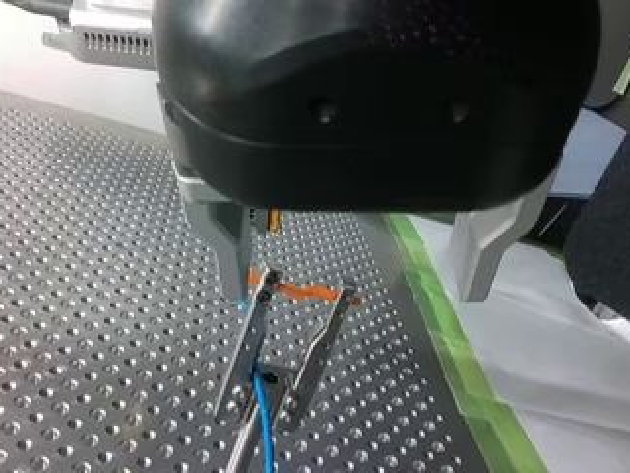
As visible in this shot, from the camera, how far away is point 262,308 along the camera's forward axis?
19.1 cm

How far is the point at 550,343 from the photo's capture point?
0.633 metres

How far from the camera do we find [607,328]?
768 millimetres

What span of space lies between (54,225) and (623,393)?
549 millimetres

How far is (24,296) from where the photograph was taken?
406mm

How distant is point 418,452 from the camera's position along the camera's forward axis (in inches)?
15.38

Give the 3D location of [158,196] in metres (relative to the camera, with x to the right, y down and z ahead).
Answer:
(-0.164, -0.042, 0.627)

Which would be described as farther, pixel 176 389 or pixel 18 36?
pixel 18 36

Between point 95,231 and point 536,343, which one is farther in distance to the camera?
point 536,343

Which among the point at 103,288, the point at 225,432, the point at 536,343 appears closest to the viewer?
the point at 225,432

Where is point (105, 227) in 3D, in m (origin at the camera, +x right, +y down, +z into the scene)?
(-0.186, -0.008, 0.530)

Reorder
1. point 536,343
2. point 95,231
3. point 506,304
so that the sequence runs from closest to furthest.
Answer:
1. point 95,231
2. point 536,343
3. point 506,304

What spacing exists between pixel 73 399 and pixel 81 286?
0.392 feet

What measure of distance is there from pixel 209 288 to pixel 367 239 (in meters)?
0.260

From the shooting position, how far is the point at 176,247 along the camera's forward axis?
53.9 cm

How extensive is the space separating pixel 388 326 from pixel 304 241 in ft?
0.507

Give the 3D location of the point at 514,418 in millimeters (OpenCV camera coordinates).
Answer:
(156, 142, 465)

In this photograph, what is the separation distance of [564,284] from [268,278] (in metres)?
0.759

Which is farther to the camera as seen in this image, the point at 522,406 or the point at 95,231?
the point at 95,231

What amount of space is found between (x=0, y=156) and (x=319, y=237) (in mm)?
331

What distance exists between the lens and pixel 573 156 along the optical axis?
0.934 m

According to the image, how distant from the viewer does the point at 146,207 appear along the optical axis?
1.942 feet

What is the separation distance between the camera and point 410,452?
15.28 inches
